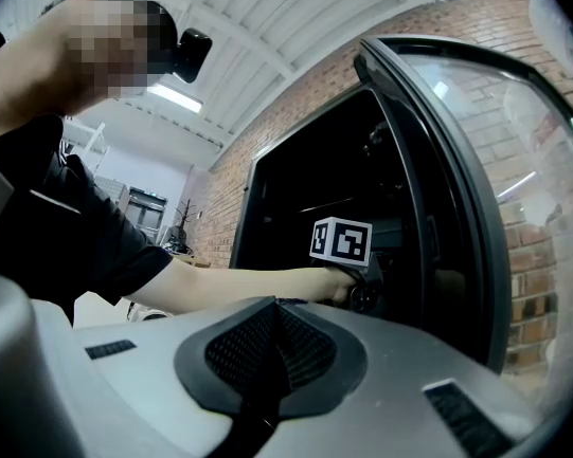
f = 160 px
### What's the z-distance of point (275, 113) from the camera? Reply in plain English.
Estimated at 1.2 meters.

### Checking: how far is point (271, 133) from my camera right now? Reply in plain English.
1.2 meters from the camera.

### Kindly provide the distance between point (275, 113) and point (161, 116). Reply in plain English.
It's about 2.2 meters.

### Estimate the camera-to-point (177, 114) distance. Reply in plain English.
It's about 1.8 meters away.

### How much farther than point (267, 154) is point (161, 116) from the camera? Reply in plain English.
1.4 meters farther.

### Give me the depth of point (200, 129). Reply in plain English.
About 2.1 meters from the camera.

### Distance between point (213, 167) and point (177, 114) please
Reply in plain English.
About 1.1 meters apart.

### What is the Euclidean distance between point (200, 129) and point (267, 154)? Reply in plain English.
Best guess: 2.6 meters.

